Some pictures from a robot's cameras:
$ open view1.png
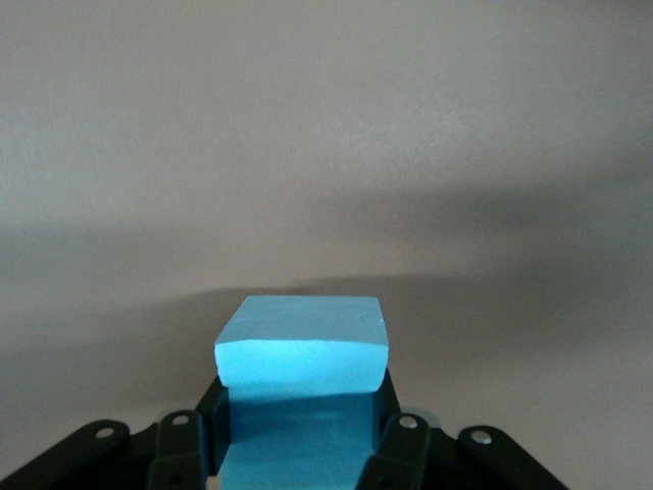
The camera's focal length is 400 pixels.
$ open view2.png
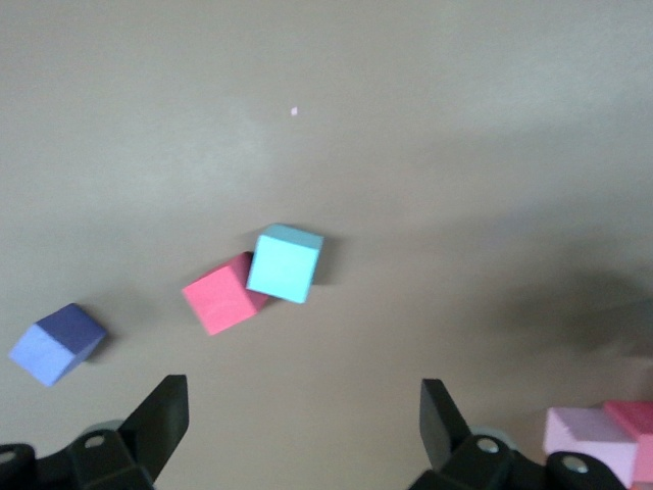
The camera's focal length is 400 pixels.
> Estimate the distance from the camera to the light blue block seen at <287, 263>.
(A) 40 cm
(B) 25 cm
(A)
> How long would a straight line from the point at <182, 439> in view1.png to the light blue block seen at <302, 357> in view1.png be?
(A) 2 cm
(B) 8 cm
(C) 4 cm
(C)
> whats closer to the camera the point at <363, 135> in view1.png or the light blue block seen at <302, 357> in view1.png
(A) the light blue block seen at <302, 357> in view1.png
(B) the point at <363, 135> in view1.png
(A)
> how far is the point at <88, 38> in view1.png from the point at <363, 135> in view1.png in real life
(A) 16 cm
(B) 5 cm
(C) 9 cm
(A)
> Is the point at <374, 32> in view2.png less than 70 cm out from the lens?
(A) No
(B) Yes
(B)
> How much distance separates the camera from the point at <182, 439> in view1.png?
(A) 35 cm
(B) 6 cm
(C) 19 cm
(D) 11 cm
(D)
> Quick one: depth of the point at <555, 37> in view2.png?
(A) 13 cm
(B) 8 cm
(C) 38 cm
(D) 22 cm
(C)
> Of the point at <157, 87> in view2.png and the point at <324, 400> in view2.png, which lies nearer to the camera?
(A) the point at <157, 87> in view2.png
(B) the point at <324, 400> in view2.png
(A)
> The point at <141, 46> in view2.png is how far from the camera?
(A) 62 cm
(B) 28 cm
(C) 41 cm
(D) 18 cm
(C)
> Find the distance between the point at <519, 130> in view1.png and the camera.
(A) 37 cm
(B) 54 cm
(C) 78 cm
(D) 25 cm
(D)
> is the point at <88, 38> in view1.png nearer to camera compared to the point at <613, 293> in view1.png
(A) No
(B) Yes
(B)
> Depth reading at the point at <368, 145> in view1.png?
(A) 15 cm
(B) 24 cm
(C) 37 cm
(B)
